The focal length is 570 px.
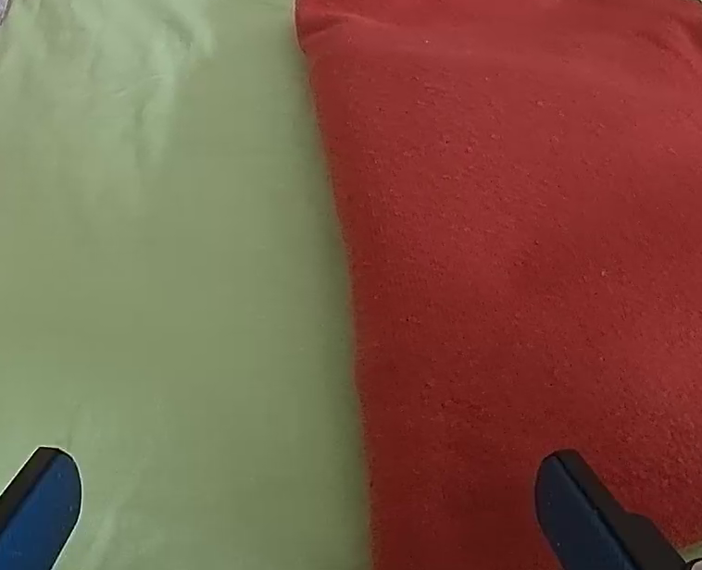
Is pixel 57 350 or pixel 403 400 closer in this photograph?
pixel 403 400

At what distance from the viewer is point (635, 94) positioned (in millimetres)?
220

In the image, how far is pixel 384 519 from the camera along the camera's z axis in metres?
0.14

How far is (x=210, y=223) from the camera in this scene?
236 mm

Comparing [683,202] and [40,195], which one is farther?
[40,195]

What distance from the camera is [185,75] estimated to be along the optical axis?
0.31 meters

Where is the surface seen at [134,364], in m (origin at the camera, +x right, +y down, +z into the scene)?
(-0.079, 0.029, 0.197)

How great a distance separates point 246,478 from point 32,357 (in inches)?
4.08

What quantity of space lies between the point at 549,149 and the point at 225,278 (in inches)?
5.20

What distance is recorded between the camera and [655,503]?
0.13 m

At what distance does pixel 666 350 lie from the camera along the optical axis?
15.0 centimetres

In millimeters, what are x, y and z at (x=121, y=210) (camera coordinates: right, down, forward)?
(-105, -35, 245)

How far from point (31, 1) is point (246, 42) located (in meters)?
0.24

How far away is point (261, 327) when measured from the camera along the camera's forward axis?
20.3cm

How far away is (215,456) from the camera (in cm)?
17.4

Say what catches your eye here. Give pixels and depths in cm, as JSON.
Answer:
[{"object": "light green sheet", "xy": [134, 272], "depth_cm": 22.3}, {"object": "folded rust-red knitted garment", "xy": [579, 244], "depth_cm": 17.1}]

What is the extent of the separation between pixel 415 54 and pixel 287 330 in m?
0.13

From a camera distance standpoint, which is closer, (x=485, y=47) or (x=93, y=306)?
(x=93, y=306)
